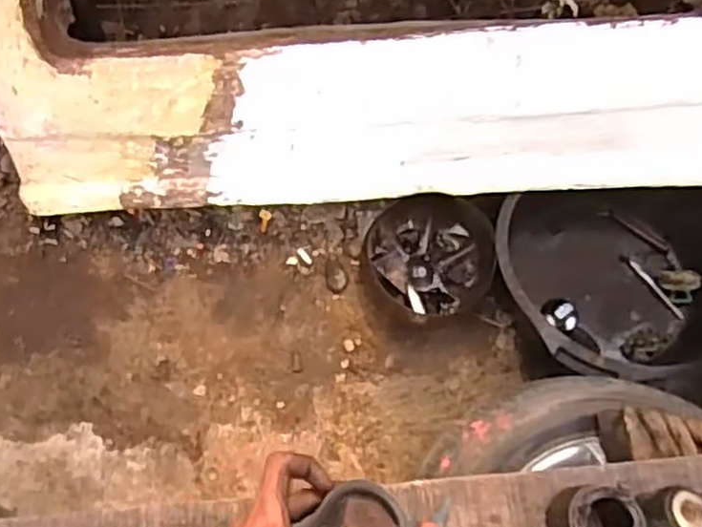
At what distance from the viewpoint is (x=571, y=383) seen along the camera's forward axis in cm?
109.8

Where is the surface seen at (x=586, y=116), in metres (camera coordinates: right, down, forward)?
(0.402, -0.257, 1.300)

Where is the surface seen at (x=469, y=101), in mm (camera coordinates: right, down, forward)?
(196, -276, 1244)

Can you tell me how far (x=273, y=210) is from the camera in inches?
57.08

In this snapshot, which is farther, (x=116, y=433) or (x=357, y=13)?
(x=357, y=13)

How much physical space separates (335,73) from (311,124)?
0.326ft

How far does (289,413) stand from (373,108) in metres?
0.577

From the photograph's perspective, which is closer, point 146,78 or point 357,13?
point 146,78

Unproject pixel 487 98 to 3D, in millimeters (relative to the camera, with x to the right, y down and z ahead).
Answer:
(227, -282, 1249)

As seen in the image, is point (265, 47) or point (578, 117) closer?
point (265, 47)

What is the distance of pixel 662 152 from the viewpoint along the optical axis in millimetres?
1350

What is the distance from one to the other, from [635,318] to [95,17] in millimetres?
1170

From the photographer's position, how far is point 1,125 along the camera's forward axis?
1.144 meters

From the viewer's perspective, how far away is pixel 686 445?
0.991 meters

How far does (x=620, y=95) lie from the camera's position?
127.7cm

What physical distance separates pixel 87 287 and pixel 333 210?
1.664 feet

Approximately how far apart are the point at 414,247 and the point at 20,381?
0.791 m

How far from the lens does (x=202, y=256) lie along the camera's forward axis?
4.586ft

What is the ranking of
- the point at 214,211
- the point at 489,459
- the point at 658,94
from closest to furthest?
the point at 489,459 → the point at 658,94 → the point at 214,211

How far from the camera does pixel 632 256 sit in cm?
149.2

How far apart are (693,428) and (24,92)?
108.7 cm

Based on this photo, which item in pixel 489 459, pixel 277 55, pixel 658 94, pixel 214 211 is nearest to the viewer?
pixel 489 459

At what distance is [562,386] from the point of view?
109.5cm
